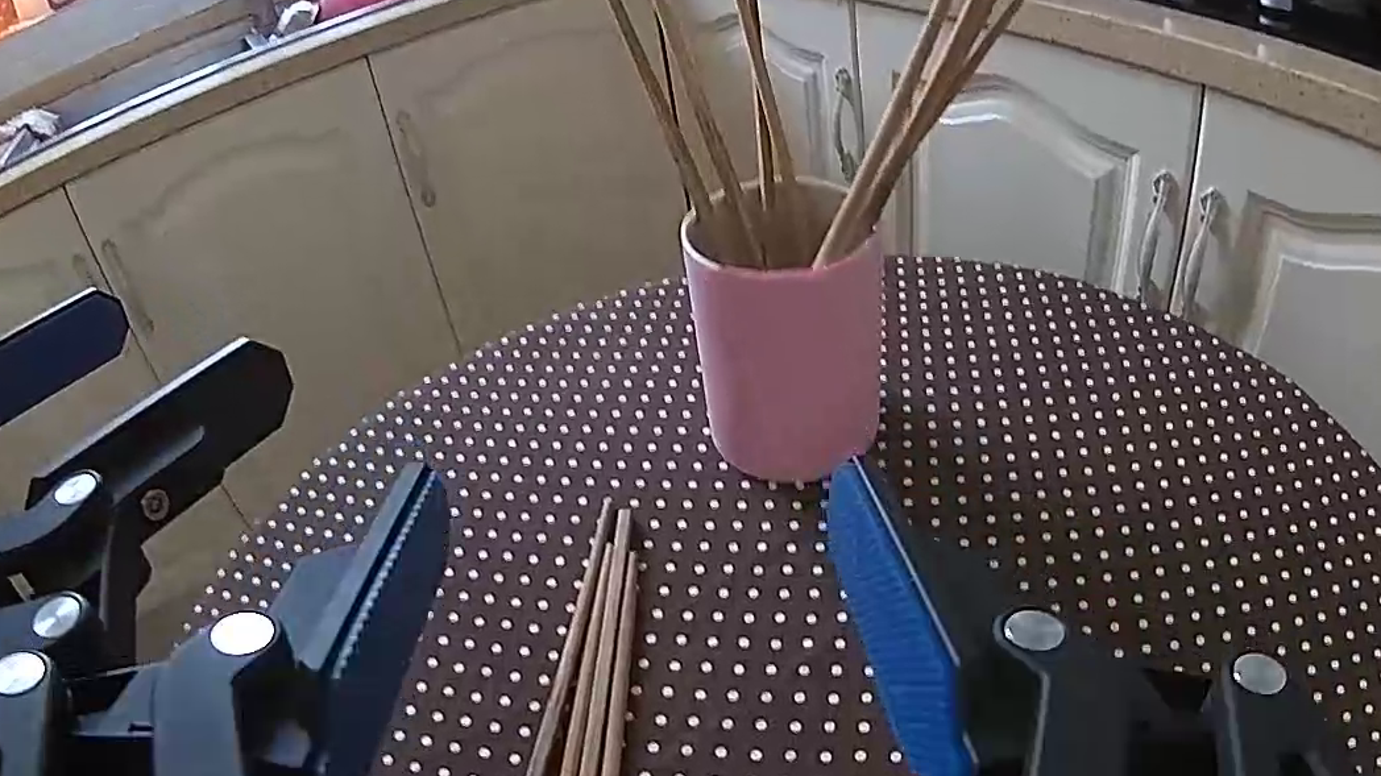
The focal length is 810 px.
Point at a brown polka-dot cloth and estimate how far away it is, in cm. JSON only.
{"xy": [1135, 469], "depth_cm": 32.6}
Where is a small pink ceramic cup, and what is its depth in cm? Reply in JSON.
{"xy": [791, 344], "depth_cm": 31.7}
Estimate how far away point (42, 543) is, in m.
0.14
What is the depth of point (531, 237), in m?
1.19
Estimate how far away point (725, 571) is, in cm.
34.3
